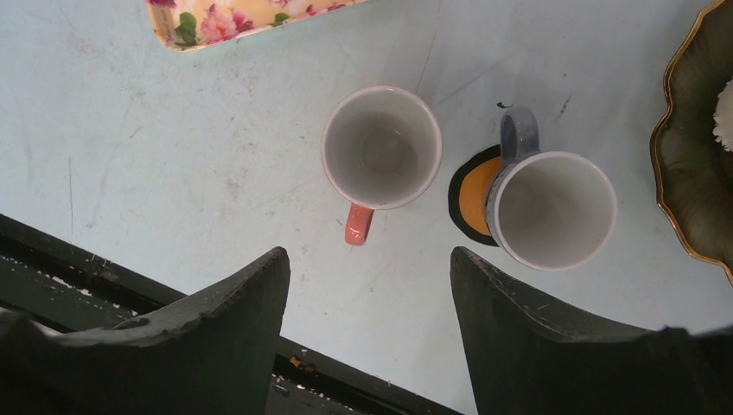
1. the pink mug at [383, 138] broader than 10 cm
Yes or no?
No.
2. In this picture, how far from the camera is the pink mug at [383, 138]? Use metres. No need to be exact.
0.29 m.
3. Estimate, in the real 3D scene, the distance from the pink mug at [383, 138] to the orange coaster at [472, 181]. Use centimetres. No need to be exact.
8 cm.
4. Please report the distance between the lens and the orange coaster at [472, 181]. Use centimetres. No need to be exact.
30 cm.
